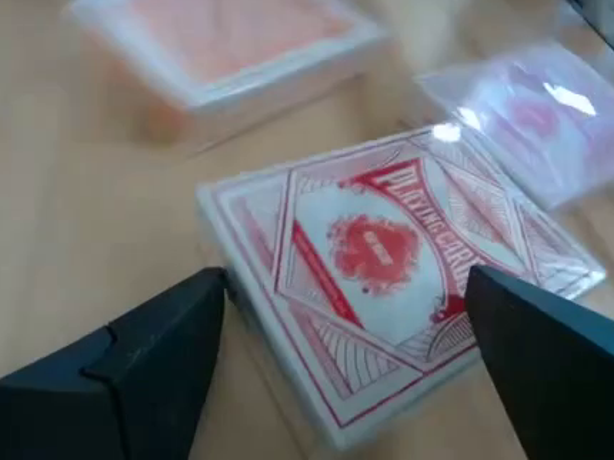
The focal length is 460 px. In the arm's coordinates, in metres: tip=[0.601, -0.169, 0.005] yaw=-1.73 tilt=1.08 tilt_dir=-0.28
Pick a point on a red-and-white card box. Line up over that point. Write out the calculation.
Red-and-white card box: at (387, 267)
Going straight down, the gripper lands at: (354, 287)
Offset right in the picture ≈ 0.006 m
Offset up in the picture ≈ 0.002 m
Picture right, in the arm's axes = (cos(yaw), sin(yaw)) = (cos(-1.73), sin(-1.73)) = (-0.159, -0.987)
Picture up, in the arm's axes = (-sin(yaw), cos(yaw)) = (0.987, -0.159)
Move = offset right × picture right + offset up × picture up = 0.006 × (-0.159, -0.987) + 0.002 × (0.987, -0.159) = (0.001, -0.006) m
New position = tip + move = (0.601, -0.169) + (0.001, -0.006) = (0.602, -0.175) m
Distance to move = √(0.001² + (-0.006)²) = 0.006 m
Lined up already (within 0.02 m)? 0.006 < 0.02, so yes
